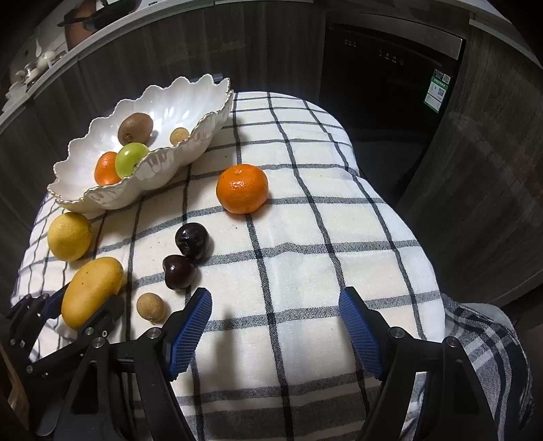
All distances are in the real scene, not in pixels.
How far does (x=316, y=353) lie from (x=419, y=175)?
433mm

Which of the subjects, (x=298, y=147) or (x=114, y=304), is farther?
(x=298, y=147)

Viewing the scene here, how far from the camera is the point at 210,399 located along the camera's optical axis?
99mm

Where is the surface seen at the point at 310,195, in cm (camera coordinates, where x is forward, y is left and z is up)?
(20.2, -3.8, 2.4)

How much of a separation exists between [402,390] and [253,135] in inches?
11.56

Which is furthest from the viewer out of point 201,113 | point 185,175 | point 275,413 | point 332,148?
point 201,113

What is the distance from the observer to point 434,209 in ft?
1.13

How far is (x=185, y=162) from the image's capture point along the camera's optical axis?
7.80 inches

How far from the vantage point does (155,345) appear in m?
0.06

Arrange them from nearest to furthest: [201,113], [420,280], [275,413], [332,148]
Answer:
[275,413]
[420,280]
[332,148]
[201,113]

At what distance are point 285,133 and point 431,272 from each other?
241 mm

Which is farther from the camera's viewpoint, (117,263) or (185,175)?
(185,175)

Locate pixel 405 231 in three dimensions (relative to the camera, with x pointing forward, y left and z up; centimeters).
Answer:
(17.5, -13.0, -0.9)

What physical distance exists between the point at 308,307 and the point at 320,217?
8.2 centimetres

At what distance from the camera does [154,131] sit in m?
0.29

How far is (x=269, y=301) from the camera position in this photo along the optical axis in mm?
144

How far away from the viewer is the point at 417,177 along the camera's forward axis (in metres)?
0.38

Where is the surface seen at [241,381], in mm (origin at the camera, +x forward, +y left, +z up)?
(109, 20, -106)

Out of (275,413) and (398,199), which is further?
(398,199)

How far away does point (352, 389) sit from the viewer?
3.97 inches

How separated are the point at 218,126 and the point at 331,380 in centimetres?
25.6

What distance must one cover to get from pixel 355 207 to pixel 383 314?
0.10 metres

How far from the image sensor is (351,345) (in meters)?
0.12
